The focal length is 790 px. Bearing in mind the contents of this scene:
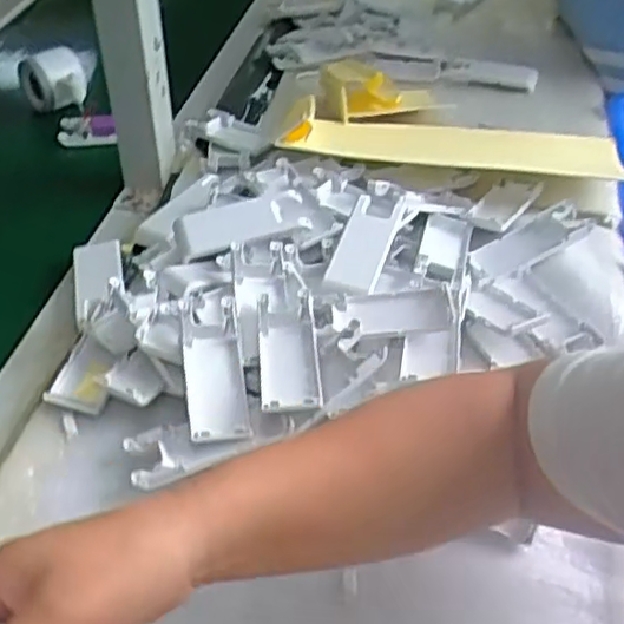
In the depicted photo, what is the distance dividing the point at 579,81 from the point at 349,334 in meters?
0.533

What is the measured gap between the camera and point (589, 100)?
887mm

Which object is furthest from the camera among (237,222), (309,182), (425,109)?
(425,109)

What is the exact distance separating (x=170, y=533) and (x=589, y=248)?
46.1cm

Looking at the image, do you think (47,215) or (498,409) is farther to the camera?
(47,215)

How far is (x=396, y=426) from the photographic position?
371 mm

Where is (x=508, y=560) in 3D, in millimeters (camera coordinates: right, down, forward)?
(115, 146, 462)

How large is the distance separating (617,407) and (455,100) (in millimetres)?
574

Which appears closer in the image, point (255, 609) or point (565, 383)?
point (565, 383)

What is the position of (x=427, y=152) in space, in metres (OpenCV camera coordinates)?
(0.116, -0.160, 0.805)

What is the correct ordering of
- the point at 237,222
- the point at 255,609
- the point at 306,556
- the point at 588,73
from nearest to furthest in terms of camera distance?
the point at 306,556 < the point at 255,609 < the point at 237,222 < the point at 588,73

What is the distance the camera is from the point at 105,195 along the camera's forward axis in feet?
2.704

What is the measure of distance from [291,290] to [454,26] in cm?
60.5

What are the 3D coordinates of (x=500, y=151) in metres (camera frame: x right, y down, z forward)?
(0.193, -0.164, 0.822)

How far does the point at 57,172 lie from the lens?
839mm

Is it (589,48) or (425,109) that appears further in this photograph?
(589,48)

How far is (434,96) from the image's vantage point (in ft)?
2.830

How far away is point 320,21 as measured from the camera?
987 millimetres

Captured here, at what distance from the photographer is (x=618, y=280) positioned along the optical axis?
64.2 centimetres

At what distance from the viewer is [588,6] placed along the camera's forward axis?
2.999ft

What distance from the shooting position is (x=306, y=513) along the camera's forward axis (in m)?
0.349

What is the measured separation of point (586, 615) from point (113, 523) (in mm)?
277

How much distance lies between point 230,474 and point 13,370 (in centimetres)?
30.1
